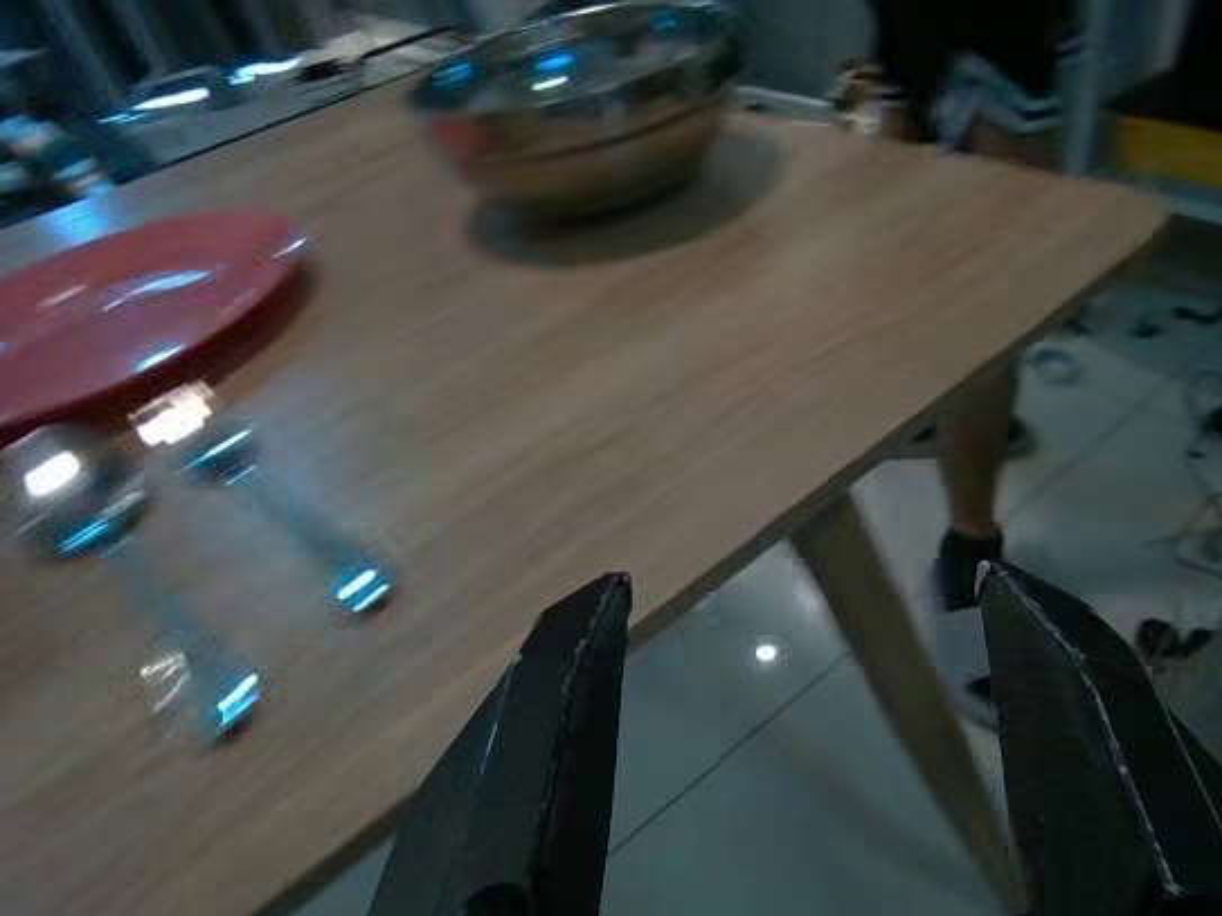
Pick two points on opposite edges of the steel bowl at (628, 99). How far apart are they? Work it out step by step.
True span: about 15.7 cm
Edges: (441, 154), (739, 67)
Apparent span = sqrt((739 - 441)^2 + (154 - 67)^2) = 310 px
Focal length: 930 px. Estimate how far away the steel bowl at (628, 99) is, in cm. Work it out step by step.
Distance = focal length * true span / apparent span = 930 * 15.7 / 310 = 47.1 cm
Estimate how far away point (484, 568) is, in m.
0.310
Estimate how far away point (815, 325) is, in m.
0.387
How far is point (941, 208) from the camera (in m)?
0.441
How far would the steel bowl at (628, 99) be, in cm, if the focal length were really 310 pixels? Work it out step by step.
Distance = focal length * true span / apparent span = 310 * 15.7 / 310 = 15.7 cm
